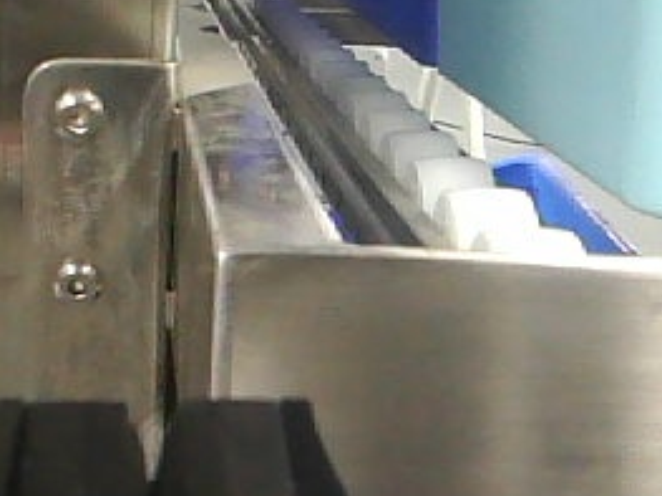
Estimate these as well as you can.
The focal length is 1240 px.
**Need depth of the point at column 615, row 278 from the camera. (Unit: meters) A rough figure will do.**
0.22 m

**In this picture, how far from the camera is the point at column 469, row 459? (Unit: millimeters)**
229 mm

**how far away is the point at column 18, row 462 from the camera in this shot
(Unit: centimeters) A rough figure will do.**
10 cm

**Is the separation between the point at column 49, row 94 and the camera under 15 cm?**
nope

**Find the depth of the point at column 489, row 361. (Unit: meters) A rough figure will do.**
0.23 m

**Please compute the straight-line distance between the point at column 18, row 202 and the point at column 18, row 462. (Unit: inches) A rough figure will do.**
9 in

